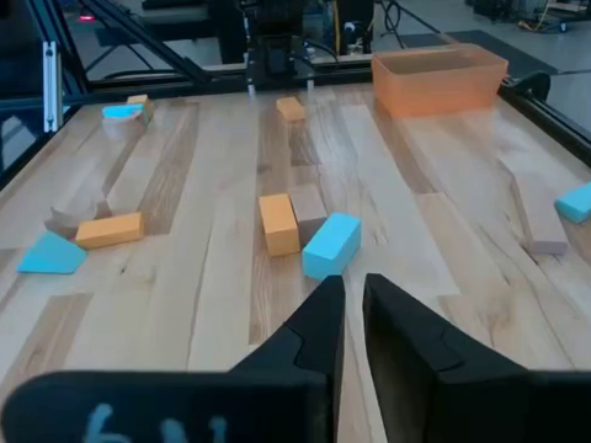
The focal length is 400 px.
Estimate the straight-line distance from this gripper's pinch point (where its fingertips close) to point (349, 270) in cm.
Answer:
25.3

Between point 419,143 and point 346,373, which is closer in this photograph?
point 346,373

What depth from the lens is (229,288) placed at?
1.153ft

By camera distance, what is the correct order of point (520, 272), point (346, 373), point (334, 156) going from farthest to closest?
point (334, 156) → point (520, 272) → point (346, 373)

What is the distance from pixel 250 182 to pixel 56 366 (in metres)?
0.272

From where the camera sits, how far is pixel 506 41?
13.205ft

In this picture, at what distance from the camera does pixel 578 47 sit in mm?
3729

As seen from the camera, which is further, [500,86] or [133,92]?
[133,92]

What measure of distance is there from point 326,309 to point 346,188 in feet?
1.276

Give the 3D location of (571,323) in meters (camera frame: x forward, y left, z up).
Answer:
(0.293, -0.213, -0.078)

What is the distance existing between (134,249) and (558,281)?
1.284 ft

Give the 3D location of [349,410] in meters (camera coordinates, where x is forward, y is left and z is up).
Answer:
(0.256, -0.035, -0.123)

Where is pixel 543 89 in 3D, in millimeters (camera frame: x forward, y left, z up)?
(626, -405, 216)

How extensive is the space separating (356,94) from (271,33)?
0.589 ft

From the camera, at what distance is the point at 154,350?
1.005 feet

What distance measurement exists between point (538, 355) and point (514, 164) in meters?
0.279

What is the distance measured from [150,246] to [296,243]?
0.149 meters

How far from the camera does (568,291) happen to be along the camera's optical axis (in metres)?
0.316

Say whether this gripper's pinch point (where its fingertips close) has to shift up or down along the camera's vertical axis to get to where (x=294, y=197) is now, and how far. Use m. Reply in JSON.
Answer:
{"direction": "up", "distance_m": 0.044}

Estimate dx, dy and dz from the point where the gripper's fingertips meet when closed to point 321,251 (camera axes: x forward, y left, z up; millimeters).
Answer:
(227, -7, -6)

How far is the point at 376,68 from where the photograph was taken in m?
0.657

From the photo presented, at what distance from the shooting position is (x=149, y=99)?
2.444 feet

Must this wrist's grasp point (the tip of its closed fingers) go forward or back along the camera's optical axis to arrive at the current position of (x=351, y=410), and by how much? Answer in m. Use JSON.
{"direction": "forward", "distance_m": 0.147}

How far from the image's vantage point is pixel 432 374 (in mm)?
60

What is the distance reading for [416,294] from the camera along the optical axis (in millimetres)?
328

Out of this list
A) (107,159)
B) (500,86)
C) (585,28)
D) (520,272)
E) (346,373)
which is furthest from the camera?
(585,28)

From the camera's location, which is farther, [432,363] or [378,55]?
[378,55]
